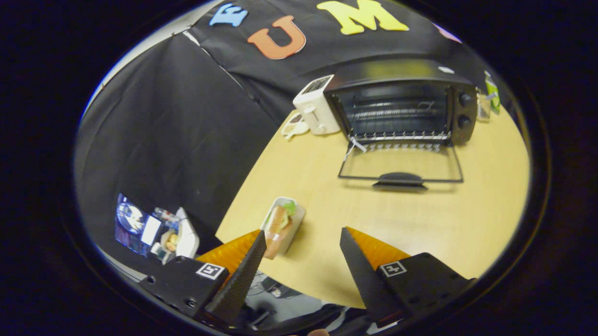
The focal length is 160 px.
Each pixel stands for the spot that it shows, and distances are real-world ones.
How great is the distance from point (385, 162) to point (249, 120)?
0.82 meters

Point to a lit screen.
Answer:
[134,224]

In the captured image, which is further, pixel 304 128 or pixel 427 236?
pixel 304 128

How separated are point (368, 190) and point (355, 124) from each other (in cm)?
19.5

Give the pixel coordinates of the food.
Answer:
(281, 224)

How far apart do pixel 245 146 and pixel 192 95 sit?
1.660ft

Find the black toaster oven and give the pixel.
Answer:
[399,105]

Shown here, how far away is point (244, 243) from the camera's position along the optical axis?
0.11m

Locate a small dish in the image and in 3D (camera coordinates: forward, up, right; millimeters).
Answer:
(293, 125), at (594, 193, -22)

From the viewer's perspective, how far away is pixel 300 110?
41.6cm

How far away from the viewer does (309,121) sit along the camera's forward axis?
44.0 centimetres

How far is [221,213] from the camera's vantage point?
861 millimetres

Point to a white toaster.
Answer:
(315, 106)

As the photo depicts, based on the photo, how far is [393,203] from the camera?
0.24 meters

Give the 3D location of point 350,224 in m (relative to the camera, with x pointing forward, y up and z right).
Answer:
(0.256, -0.116, 0.093)

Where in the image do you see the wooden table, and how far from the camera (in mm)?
(423, 222), 182 mm

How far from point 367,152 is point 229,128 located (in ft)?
2.52

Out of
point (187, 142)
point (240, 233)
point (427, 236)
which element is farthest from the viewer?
point (187, 142)

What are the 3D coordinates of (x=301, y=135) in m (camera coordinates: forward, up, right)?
(0.564, 0.138, 0.009)

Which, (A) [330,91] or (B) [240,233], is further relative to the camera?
(B) [240,233]

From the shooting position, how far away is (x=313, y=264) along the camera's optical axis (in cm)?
22.7

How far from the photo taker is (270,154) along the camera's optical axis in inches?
23.06

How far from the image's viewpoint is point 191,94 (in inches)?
24.42
